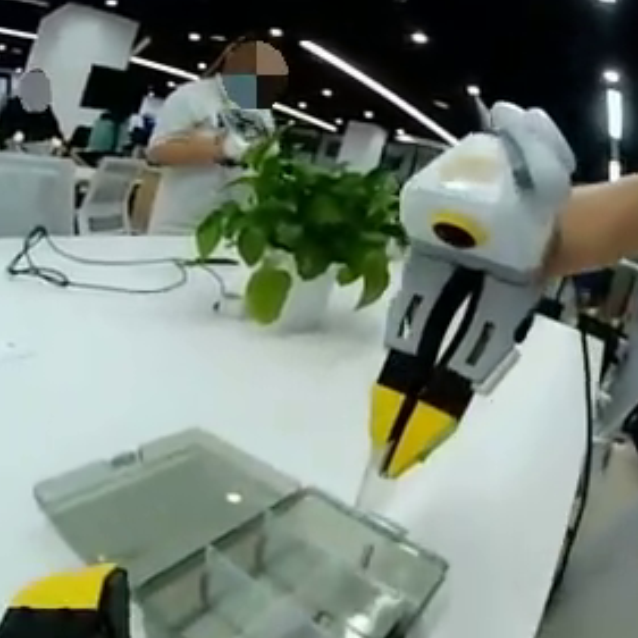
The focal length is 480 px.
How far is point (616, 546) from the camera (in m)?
0.351
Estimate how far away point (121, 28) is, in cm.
394.6
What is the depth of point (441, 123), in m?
5.563
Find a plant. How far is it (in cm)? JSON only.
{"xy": [323, 216], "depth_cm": 68.2}
